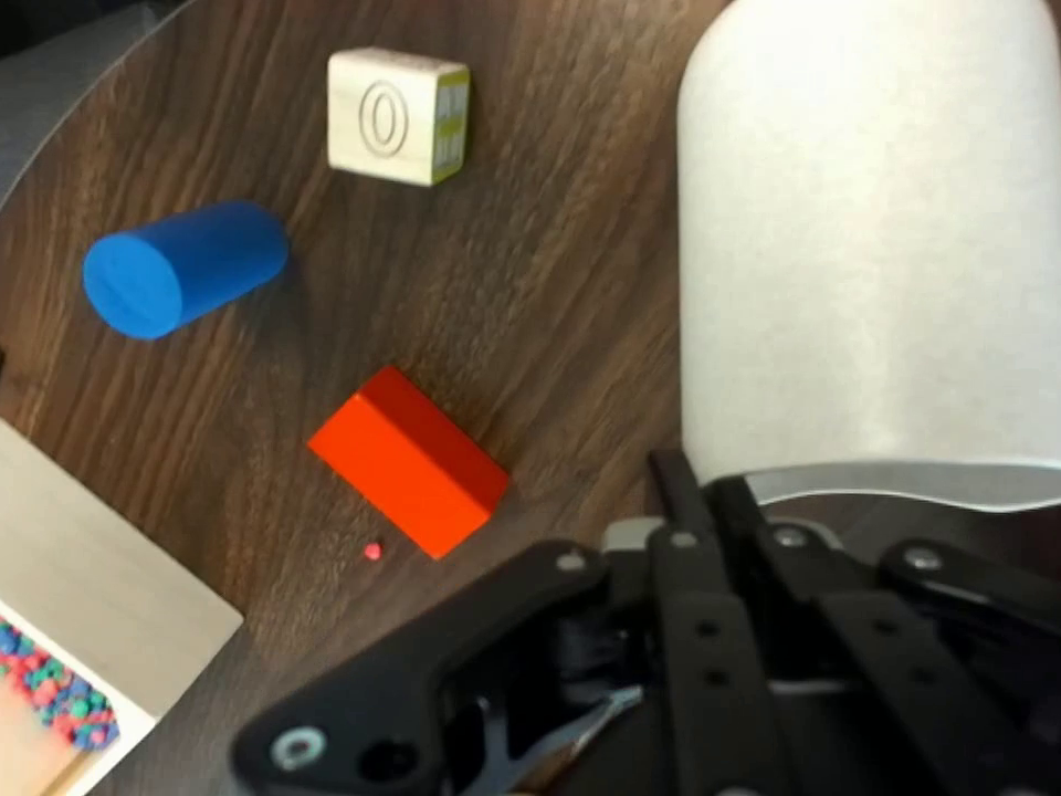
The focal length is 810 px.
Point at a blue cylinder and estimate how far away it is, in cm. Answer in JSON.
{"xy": [168, 269], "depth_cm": 21.7}
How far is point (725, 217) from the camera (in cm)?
16.4
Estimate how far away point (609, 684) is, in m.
0.12
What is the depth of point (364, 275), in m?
0.27
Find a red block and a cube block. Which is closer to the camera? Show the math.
Red block: at (394, 446), depth: about 26.3 cm
Cube block: at (398, 95), depth: about 21.6 cm
Comparison: 21.6 < 26.3
Closer to the camera: cube block
